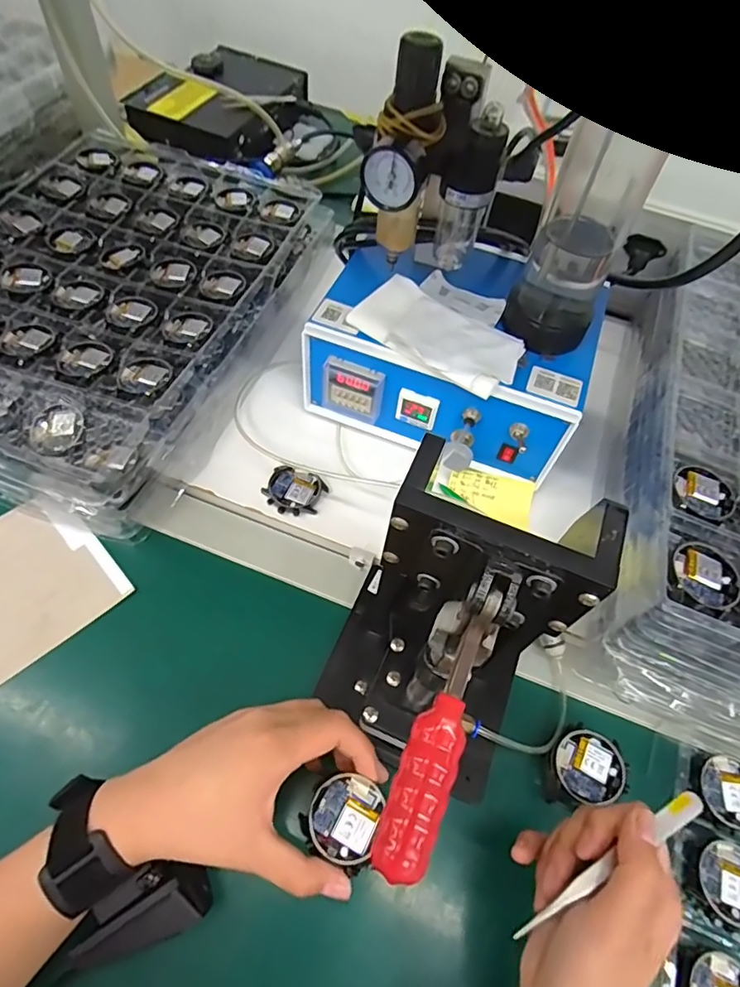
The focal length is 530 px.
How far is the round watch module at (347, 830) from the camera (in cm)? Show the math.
Endpoints: (369, 780), (321, 858)
True size ≈ 5.3 cm
Size in pixels = √((369 - 321)² + (858 - 780)²) = 92 px
Distance from the camera = focal length × true size / size in pixels = 530 × 5.3 / 92 = 30.5 cm
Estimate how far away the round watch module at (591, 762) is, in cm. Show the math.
Endpoints: (544, 773), (627, 773)
True size ≈ 5.6 cm
Size in pixels = 627 - 544 = 83 px
Distance from the camera = focal length × true size / size in pixels = 530 × 5.6 / 83 = 35.8 cm
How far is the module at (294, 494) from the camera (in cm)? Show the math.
Endpoints: (267, 482), (316, 512)
True size ≈ 5.0 cm
Size in pixels = √((316 - 267)² + (512 - 482)²) = 57 px
Distance from the camera = focal length × true size / size in pixels = 530 × 5.0 / 57 = 46.5 cm
